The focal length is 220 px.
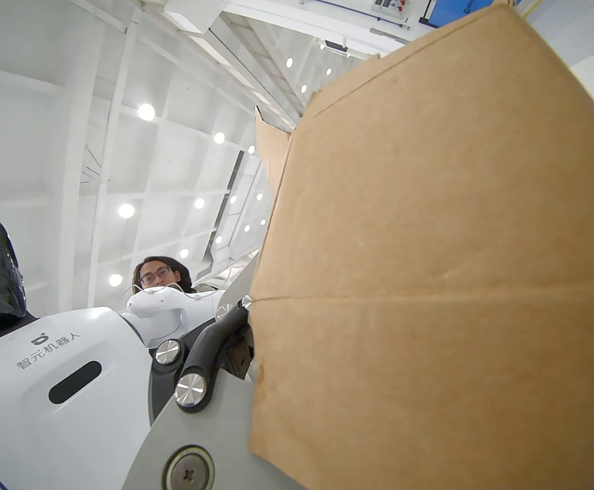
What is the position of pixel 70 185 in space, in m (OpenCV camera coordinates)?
(-2.503, -0.682, 2.622)

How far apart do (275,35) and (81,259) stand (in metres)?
4.742

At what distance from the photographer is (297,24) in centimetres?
295.5

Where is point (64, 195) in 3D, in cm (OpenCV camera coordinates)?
(-256.0, -56.3, 260.4)

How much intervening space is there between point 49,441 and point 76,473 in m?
0.048

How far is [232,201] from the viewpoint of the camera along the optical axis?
214.14 inches

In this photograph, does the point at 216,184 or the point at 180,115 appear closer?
the point at 180,115

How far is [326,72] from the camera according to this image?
499.4 centimetres

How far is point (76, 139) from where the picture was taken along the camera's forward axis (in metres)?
2.533

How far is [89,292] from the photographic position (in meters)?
3.335

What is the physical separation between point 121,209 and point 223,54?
2818 millimetres

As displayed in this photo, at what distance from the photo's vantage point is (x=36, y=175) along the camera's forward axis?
8.053 feet

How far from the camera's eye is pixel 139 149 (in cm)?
325.4

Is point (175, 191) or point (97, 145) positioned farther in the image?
point (175, 191)

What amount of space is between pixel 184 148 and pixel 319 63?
3684mm

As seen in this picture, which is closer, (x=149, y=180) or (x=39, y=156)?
(x=39, y=156)

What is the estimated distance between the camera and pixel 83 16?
7.040 ft
